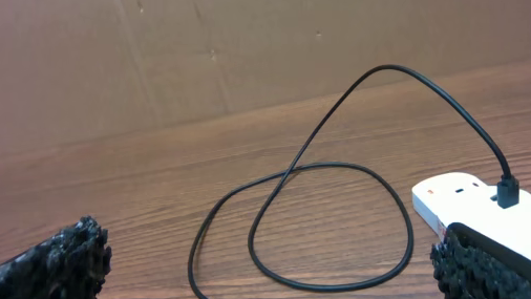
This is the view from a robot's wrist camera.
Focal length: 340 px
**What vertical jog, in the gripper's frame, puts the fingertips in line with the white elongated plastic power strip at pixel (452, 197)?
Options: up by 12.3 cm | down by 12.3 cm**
down by 12.3 cm

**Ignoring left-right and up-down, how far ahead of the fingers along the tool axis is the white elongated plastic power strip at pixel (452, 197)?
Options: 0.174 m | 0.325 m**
0.174 m

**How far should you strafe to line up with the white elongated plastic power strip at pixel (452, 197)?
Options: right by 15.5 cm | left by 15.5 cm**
right by 15.5 cm

